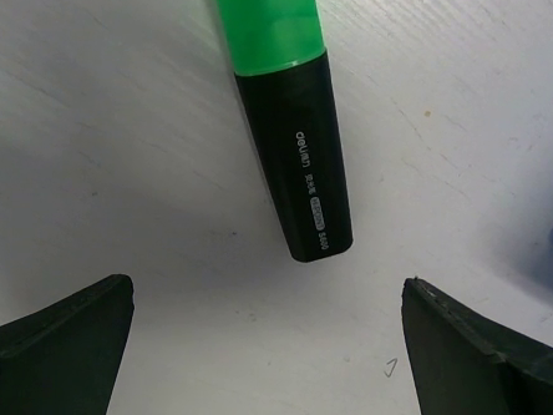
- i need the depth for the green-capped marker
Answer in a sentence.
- The green-capped marker has a depth from the camera of 14.4cm.
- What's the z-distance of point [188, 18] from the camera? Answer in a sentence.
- The distance from the camera to point [188, 18] is 14.3cm.
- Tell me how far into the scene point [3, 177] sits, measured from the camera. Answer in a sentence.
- Point [3, 177] lies at roughly 15.9cm from the camera.
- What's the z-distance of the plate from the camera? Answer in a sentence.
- I'd need a view that shows the plate, and this one doesn't.
